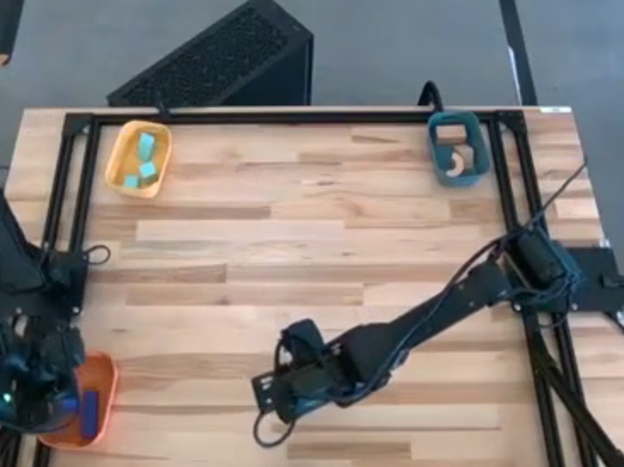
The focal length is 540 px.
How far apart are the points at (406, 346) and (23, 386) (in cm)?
56.7
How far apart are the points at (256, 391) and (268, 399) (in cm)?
2.1
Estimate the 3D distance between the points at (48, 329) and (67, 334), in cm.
6.4
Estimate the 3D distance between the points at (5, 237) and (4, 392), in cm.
25.2
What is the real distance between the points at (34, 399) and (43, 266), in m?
0.211
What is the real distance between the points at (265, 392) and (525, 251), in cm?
41.0
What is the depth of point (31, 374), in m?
0.787
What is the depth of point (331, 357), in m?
0.721
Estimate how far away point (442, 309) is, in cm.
66.8
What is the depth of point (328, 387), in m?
0.714
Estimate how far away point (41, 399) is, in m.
0.788
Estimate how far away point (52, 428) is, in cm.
77.6
